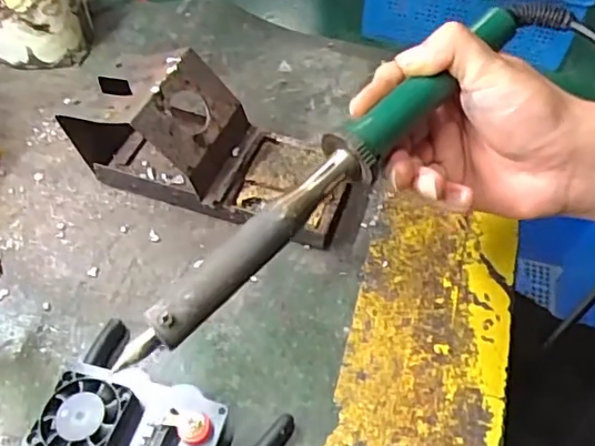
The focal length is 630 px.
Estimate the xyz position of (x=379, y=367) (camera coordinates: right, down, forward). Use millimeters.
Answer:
(46, 81, 354)

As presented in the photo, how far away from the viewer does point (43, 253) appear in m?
0.392

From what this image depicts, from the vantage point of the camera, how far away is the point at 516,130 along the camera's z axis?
0.305 metres

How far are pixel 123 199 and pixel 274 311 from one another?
0.132 meters

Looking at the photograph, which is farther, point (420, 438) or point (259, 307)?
point (259, 307)

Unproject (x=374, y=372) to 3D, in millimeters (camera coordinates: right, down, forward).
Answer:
(43, 84, 353)

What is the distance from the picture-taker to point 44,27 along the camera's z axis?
18.52 inches

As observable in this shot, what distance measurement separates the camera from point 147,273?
385 millimetres

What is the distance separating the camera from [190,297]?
0.268m

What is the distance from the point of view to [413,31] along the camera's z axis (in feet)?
5.324

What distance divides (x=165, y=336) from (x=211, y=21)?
1.080 ft

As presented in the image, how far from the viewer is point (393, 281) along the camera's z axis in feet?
1.283

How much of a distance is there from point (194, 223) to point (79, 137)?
9.1 cm

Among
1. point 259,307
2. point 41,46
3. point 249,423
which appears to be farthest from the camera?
point 41,46

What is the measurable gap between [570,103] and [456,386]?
16.1 cm

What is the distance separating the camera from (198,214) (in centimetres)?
41.3

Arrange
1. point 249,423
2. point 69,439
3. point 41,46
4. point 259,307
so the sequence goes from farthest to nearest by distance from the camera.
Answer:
1. point 41,46
2. point 259,307
3. point 249,423
4. point 69,439

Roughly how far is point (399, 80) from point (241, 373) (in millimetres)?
179

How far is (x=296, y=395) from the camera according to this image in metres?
0.343

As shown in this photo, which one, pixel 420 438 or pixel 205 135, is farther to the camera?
pixel 205 135

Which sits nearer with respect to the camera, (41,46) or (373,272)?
(373,272)

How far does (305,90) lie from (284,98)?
0.018m

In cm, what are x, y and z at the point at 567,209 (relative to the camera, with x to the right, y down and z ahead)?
(14.1, -0.7, 32.8)
